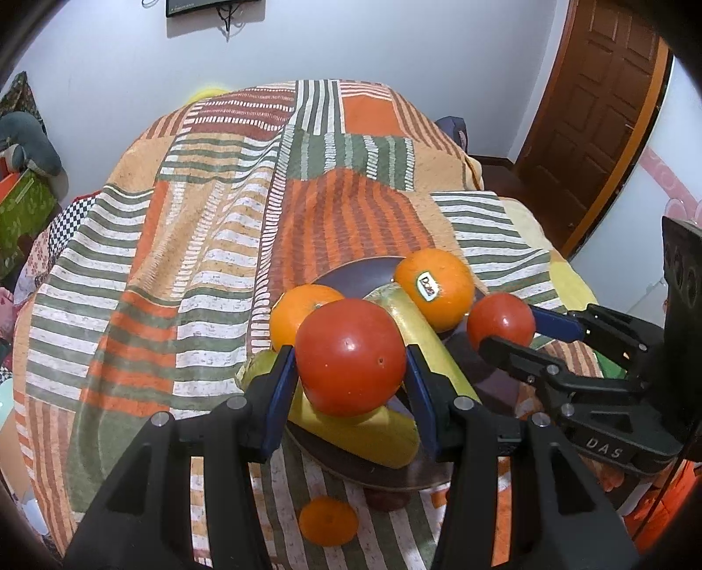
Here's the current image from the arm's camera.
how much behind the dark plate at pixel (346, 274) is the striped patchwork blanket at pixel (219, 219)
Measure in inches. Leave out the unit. 1.7
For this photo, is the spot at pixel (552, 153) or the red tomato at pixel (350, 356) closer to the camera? red tomato at pixel (350, 356)
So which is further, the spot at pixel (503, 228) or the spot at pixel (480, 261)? spot at pixel (503, 228)
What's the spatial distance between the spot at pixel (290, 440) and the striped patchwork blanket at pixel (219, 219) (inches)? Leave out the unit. 9.5
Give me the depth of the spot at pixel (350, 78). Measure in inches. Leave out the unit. 39.8
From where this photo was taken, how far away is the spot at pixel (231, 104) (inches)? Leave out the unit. 14.9
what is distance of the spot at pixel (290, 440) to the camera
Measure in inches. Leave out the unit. 5.9
